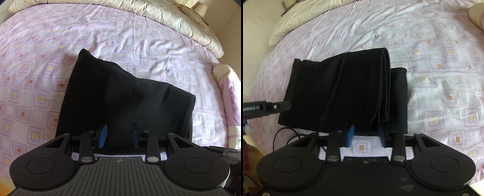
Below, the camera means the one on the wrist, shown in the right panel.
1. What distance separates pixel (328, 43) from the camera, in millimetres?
340 mm
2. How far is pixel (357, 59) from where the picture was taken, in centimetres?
21.4 cm
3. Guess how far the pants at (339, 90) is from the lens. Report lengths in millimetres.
211 mm
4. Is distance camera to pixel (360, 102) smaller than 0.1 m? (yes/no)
No
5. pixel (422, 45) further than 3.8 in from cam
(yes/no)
Yes
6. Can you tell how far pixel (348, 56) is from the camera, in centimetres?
22.4 cm
